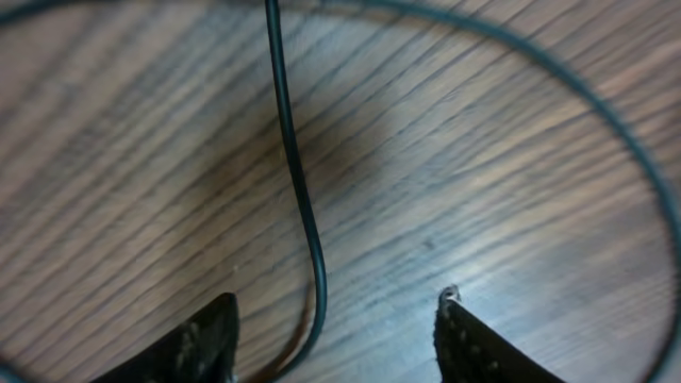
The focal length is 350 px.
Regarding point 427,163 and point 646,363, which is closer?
point 427,163

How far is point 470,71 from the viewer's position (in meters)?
0.127

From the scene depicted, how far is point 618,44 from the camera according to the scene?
0.418 feet

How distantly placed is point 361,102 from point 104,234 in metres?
0.111

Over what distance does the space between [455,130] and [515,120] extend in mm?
24

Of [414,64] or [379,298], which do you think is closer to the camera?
[414,64]

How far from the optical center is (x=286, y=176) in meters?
0.132

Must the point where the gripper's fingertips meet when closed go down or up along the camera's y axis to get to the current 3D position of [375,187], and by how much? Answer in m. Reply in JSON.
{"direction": "up", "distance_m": 0.035}

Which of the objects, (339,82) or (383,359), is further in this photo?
(383,359)

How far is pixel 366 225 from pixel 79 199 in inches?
4.32

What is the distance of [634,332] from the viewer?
160mm

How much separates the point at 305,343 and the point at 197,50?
0.123 metres

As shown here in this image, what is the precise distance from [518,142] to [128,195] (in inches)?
5.95

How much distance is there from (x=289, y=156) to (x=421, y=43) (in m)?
0.063

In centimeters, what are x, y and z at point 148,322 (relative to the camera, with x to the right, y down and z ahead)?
(-8.1, 5.4, 14.3)

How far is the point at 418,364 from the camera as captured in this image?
157mm

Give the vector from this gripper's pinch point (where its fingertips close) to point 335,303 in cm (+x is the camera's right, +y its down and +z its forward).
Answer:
(-0.2, 1.3, 5.1)

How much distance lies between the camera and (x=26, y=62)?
0.382ft

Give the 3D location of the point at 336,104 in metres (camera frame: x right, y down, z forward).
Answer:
(-0.002, -0.032, 0.126)

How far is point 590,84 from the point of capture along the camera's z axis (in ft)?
0.428

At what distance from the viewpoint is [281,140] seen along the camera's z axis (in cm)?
12.8

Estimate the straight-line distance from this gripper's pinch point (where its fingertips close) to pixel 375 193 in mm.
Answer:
54

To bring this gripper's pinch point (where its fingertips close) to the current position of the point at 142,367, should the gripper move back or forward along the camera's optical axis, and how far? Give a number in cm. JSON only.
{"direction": "back", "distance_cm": 3.8}

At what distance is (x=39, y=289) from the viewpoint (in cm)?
13.6

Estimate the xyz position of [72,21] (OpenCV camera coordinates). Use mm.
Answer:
(-90, -57, 114)
